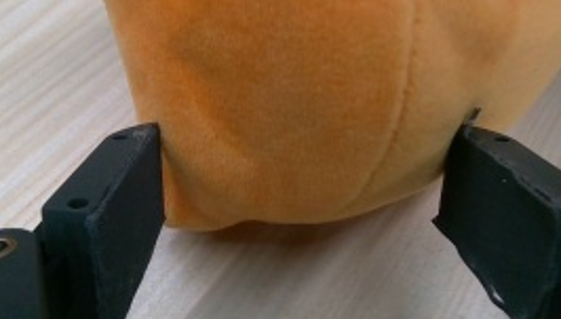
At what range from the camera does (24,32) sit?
181mm

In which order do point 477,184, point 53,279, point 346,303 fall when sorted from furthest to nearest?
point 346,303 > point 477,184 > point 53,279

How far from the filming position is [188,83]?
3.24 inches

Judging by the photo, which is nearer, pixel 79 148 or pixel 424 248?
pixel 424 248

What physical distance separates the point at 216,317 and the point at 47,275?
6.2cm

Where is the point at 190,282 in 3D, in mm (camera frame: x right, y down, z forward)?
(-24, 32, 122)

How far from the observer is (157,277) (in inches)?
4.83

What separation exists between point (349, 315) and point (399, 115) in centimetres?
5.7

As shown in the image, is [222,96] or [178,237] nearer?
[222,96]

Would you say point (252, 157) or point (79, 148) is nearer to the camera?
point (252, 157)

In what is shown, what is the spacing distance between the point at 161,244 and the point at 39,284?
2.91 inches

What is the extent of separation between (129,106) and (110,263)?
0.100 meters

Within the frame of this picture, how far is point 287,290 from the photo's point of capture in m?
0.120

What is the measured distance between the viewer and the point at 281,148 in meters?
0.084

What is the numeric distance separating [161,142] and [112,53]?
97 mm

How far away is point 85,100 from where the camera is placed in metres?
0.159

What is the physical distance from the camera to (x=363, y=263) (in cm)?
12.4

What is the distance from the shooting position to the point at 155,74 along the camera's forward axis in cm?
8.5

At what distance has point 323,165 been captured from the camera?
8.5 centimetres

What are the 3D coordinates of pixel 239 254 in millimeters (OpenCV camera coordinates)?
(-11, 26, 126)

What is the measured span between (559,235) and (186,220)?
0.244 ft

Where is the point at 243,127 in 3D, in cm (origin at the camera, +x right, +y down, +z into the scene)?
(-0.7, -0.6, 8.3)

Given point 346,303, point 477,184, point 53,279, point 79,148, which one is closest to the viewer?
point 53,279
